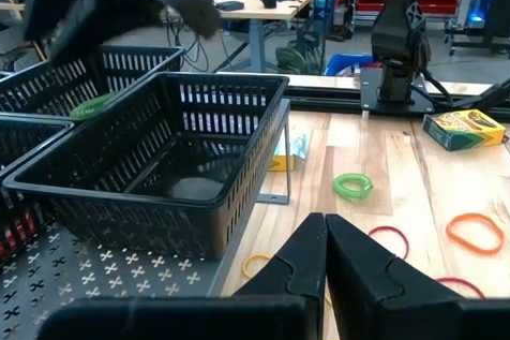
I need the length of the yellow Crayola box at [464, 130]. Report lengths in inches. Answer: 4.3 in.
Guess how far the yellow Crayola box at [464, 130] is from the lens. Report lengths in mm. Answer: 529 mm.
